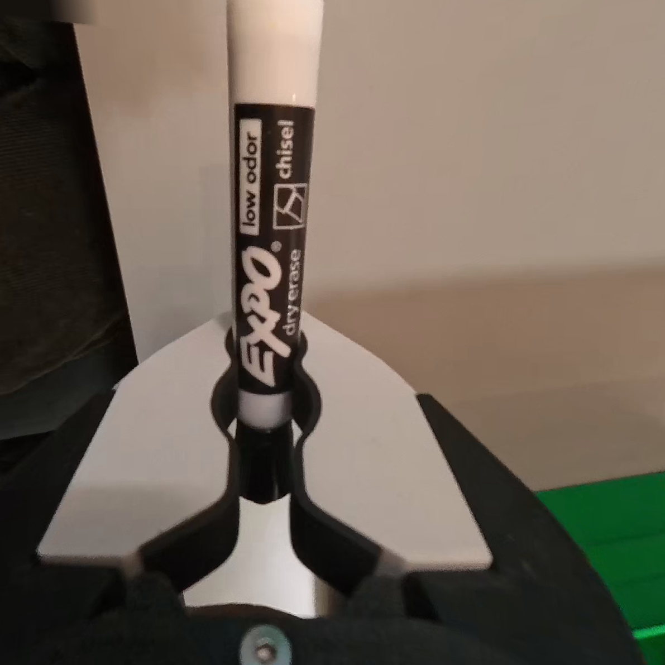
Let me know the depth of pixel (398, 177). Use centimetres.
The estimated depth of pixel (398, 177) from the camera is 21.9 centimetres.
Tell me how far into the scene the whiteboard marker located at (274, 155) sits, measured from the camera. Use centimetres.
The estimated depth of the whiteboard marker located at (274, 155) from the camera is 8.8 centimetres.
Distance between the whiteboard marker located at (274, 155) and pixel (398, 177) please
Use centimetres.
The whiteboard marker located at (274, 155) and pixel (398, 177) sit about 14.2 centimetres from each other.
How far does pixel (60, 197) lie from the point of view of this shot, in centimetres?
The camera sees pixel (60, 197) at a depth of 23.5 centimetres.
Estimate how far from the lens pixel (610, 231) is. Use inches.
The z-distance from the camera to pixel (610, 231) is 10.4 inches.
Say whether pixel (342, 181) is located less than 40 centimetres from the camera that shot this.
yes
